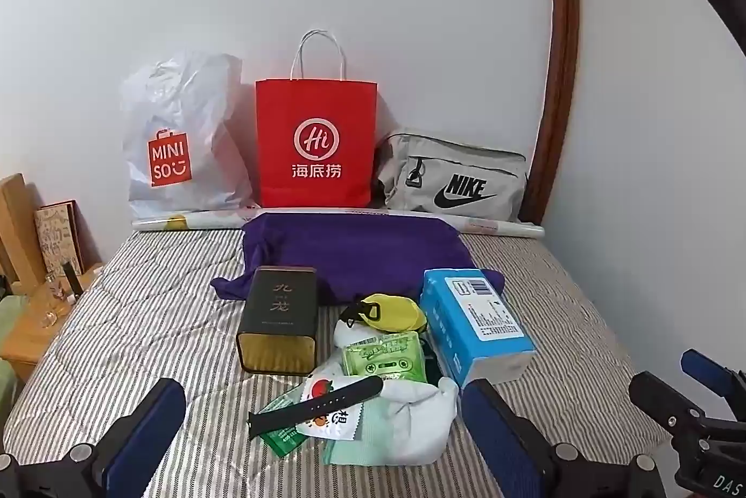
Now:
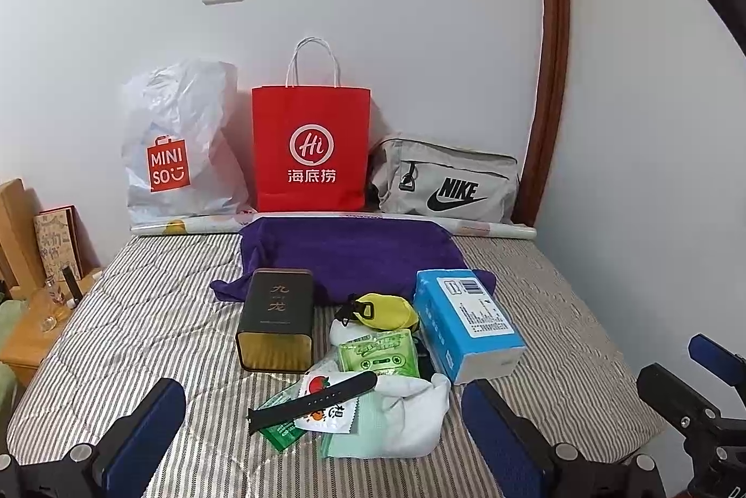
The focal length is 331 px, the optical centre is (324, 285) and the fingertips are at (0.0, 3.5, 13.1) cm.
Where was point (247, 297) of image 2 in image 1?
[249, 295]
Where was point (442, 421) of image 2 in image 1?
[449, 428]
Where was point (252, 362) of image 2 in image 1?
[253, 363]
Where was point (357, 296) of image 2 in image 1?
[363, 296]
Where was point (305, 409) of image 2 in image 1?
[308, 414]
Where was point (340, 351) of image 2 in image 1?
[344, 353]
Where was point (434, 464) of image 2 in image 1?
[439, 472]
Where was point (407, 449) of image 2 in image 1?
[412, 457]
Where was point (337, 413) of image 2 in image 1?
[340, 419]
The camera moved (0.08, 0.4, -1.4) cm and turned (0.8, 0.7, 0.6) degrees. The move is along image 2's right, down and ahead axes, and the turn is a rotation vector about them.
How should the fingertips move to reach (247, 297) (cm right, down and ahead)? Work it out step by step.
Same point in image 1: (249, 295)
Lens distortion: small
With the camera's turn undone = (249, 295) rotated by (-0.8, -0.7, -0.6) degrees = (245, 300)
Shift in y = 300 − 297 = 3 px, too small to triangulate
Depth ≈ 37.2 cm
Right of the camera ≈ -8.8 cm
Down from the camera ≈ 1.4 cm
From the fingertips = (right, down, depth) − fingertips = (-8.8, 1.4, 37.2) − (0.0, 3.5, 13.1) = (-8.8, -2.1, 24.1) cm
If I closed now, would that point be between the fingertips? no
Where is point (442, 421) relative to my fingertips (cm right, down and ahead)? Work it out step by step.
Same point in image 1: (449, 428)
Lens distortion: too large to triangulate
Depth ≈ 27.5 cm
Right of the camera ≈ 10.9 cm
Down from the camera ≈ 12.6 cm
From the fingertips = (right, down, depth) − fingertips = (10.9, 12.6, 27.5) − (0.0, 3.5, 13.1) = (10.9, 9.1, 14.4) cm
If I closed now, would that point be between the fingertips? no
